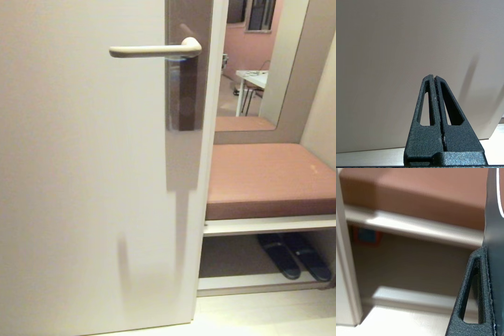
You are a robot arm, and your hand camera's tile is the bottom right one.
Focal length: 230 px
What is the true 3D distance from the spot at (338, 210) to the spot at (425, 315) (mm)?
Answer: roughly 565 mm
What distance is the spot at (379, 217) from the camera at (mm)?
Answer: roughly 685 mm
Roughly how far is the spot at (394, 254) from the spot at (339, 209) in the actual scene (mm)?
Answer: roughly 530 mm
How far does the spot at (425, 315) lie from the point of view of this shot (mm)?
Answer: roughly 950 mm
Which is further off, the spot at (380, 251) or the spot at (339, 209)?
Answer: the spot at (380, 251)
